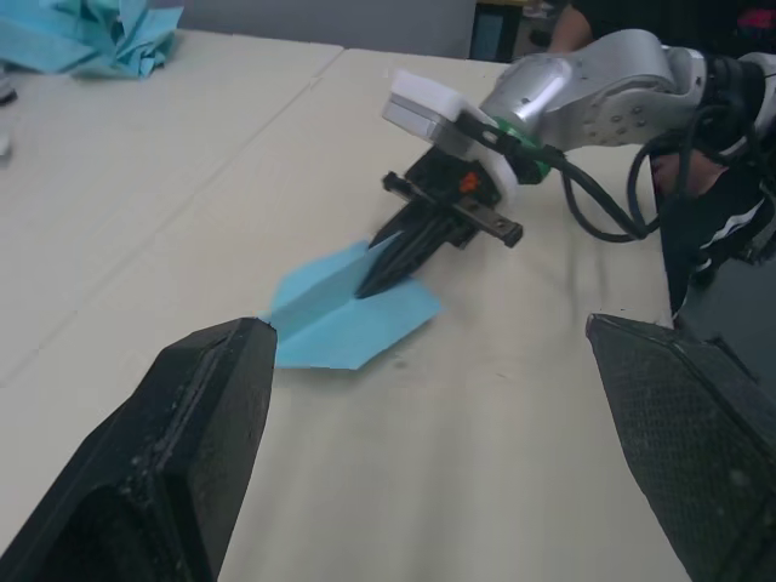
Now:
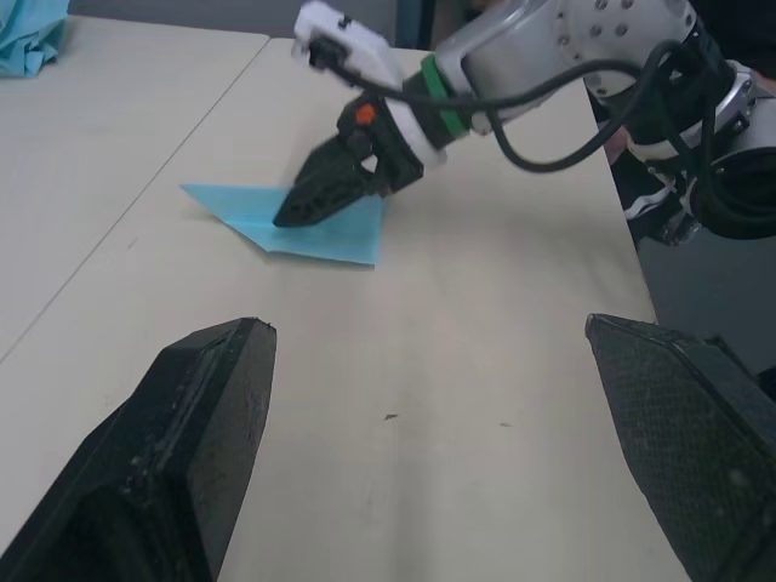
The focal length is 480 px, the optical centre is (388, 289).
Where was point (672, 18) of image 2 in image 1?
moved
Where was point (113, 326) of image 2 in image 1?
[182, 274]
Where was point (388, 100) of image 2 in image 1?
moved
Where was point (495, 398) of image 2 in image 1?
[495, 360]
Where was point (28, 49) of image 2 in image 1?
[143, 55]
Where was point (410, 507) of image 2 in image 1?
[403, 436]
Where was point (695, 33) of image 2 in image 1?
moved
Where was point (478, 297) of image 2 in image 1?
[495, 276]
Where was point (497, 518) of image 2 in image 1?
[478, 455]
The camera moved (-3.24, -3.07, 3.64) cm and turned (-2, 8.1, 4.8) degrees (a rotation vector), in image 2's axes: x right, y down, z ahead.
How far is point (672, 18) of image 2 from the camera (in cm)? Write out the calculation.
In image 1: it moved, so can't triangulate
Estimated depth ~ 23.5 cm
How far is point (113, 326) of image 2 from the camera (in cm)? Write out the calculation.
In image 1: (182, 274)
Lens distortion: small
Corrected for the turn = (182, 274) rotated by (2, -8.1, -4.8) degrees = (94, 277)
Shift in y = 277 - 326 = -49 px
Pixels from centre = 277 - 289 = -12 px
Depth = (focal length * move down - pixels from centre * move ahead) / shift = (480 * (-3.07) - (-12) * 3.64) / (-49) = (-1473.6 - (-43.68)) / (-49) = -1429.92 / (-49) = 29.2 cm
